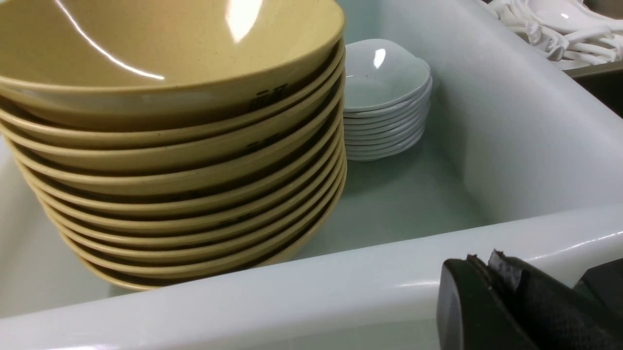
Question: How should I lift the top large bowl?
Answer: Grip its rim and lift straight up.

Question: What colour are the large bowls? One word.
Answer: Yellow

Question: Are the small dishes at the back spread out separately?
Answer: No, they're stacked together.

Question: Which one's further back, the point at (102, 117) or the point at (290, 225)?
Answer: point at (290, 225)

